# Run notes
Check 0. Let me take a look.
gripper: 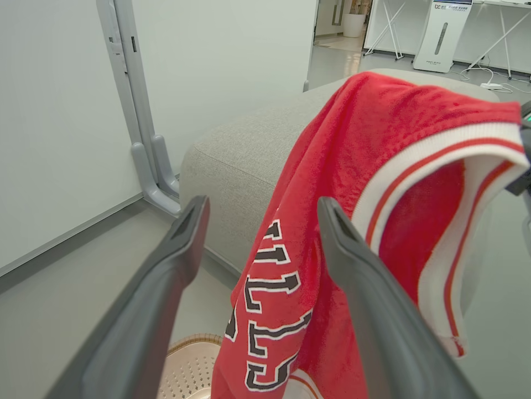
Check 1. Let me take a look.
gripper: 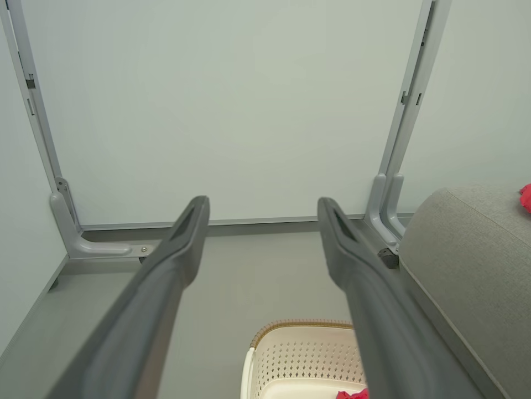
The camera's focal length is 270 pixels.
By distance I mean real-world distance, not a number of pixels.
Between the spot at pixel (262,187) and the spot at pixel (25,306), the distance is 0.630 m.
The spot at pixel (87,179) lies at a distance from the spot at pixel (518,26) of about 1.300 m.
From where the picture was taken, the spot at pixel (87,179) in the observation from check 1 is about 0.721 m away.
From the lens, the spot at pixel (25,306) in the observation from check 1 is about 0.511 m away.
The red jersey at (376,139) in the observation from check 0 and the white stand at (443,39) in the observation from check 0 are 3.651 m apart.
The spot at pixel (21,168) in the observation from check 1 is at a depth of 0.501 m.
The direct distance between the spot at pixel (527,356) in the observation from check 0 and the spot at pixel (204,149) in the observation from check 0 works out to 0.787 m.
